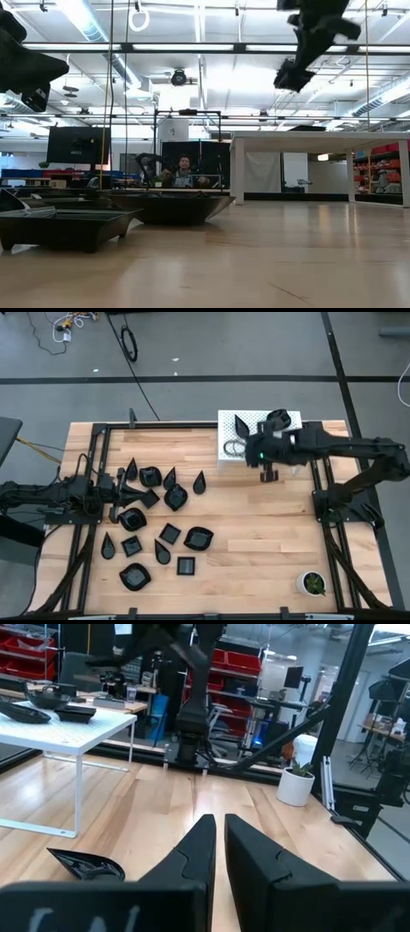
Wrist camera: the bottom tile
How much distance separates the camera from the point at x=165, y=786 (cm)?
Depth: 63.2 centimetres.
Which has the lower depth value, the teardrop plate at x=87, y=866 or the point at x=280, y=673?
The closer one is the teardrop plate at x=87, y=866.
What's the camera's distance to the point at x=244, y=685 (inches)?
The point at x=244, y=685 sits about 136.0 inches away.
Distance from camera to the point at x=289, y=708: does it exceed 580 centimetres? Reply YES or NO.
NO
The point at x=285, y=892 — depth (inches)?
I'd say 2.2 inches.
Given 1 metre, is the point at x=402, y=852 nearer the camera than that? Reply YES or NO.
NO
